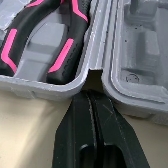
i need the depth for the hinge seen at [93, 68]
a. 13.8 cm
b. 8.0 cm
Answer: b. 8.0 cm
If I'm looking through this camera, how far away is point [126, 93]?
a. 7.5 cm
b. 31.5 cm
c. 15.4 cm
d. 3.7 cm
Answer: a. 7.5 cm
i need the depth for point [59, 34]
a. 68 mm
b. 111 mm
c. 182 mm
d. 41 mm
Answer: b. 111 mm
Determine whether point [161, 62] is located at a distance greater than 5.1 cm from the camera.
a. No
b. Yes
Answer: b. Yes
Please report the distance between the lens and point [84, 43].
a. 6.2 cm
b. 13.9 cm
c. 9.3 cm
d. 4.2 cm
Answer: c. 9.3 cm
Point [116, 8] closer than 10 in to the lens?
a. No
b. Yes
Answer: b. Yes
